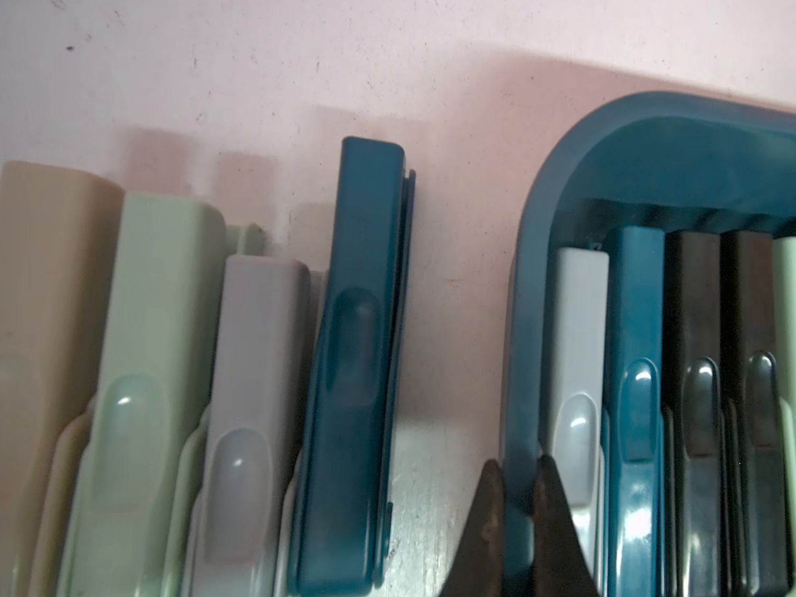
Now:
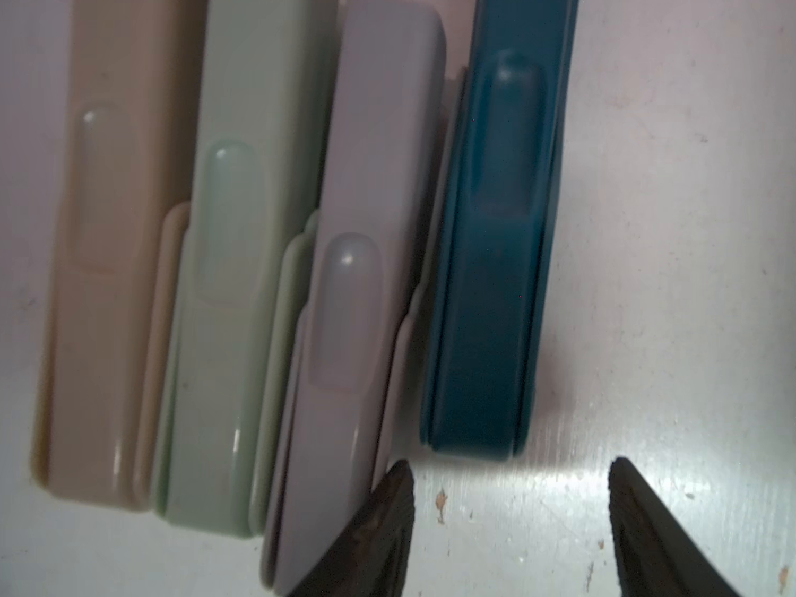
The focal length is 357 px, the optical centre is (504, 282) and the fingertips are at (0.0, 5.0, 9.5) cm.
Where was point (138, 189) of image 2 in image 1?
[32, 419]
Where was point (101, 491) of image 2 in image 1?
out of view
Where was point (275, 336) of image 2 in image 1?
[168, 527]
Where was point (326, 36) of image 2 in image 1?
[214, 271]
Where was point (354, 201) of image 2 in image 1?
[240, 403]
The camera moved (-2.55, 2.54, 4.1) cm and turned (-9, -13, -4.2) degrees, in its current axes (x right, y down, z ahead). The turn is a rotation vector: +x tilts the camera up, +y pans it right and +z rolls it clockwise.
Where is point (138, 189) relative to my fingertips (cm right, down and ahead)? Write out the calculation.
In image 1: (32, 419)
Lens distortion: small, but non-square pixels can throw off triangulation
Depth ≈ 7.7 cm
Right of the camera = (x - centre x) × depth / focal length = (138 - 504) × 7.7 / 357 = -7.9 cm
Down from the camera = (y - centre y) × depth / focal length = (189 - 282) × 7.7 / 357 = -2.0 cm
From the fingertips = (right, down, depth) - fingertips = (-7.9, -2.0, 7.7) - (0.0, 5.0, 9.5) = (-7.9, -7.0, -1.8) cm
Would the fingertips close on that exact spot? no
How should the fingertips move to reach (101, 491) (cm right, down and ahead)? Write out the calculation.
In image 1: out of view, so can't triangulate
Depth ≈ 8.3 cm
Right of the camera ≈ -9.5 cm
Down from the camera ≈ 4.6 cm
From the fingertips = (right, down, depth) - fingertips = (-9.5, 4.6, 8.3) - (0.0, 5.0, 9.5) = (-9.5, -0.4, -1.2) cm
Would the fingertips close on that exact spot? no
